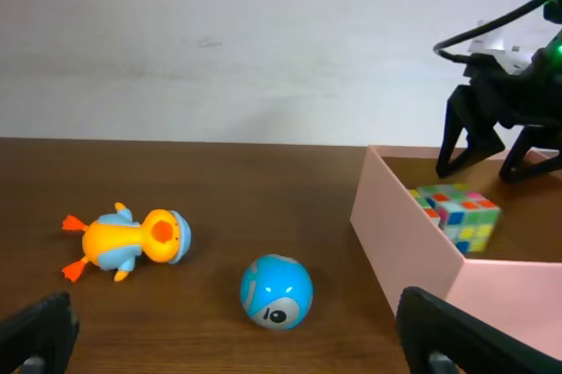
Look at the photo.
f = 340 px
right shift needed to reach the orange-and-blue toy?
[A] Yes
[B] No
=> [B]
How far to go forward till I'm level with the multicoloured cube near (469,213)?
[A] 320 mm
[B] 221 mm
[C] 464 mm
=> [B]
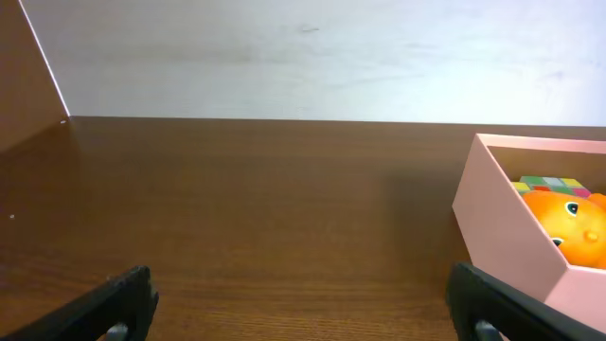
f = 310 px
right shift needed to reach the multicoloured cube near (561,185)?
[A] No
[B] Yes
=> [B]
How far to go forward till I'm level with the multicoloured cube near (561,185)?
[A] 331 mm
[B] 216 mm
=> [B]
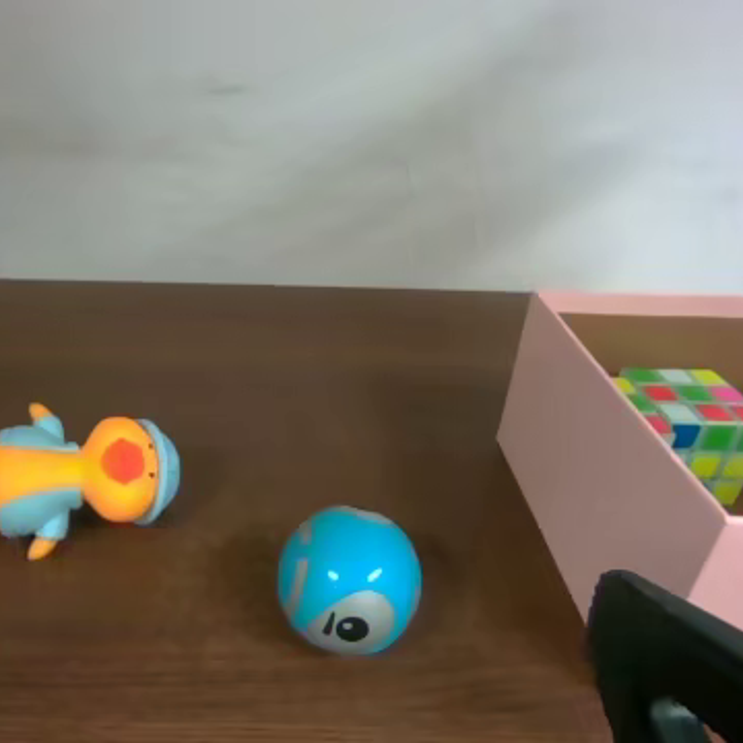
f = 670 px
right shift needed to reach the multicoloured cube?
[A] No
[B] Yes
=> [B]
How far to go forward till I'm level with the multicoloured cube?
[A] 383 mm
[B] 153 mm
[C] 242 mm
[D] 605 mm
=> [C]
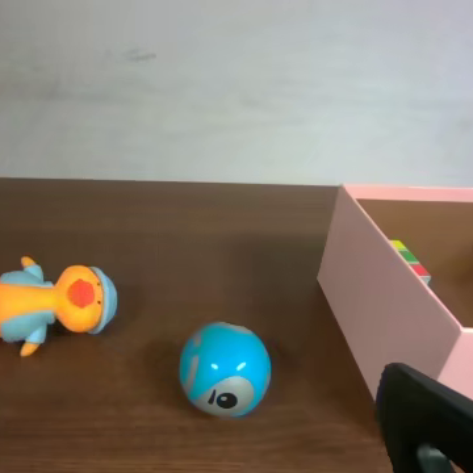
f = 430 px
right shift needed to reach the orange-and-blue toy?
[A] No
[B] Yes
=> [A]
How far to go forward till I'm level with the orange-and-blue toy?
[A] 369 mm
[B] 188 mm
=> [B]
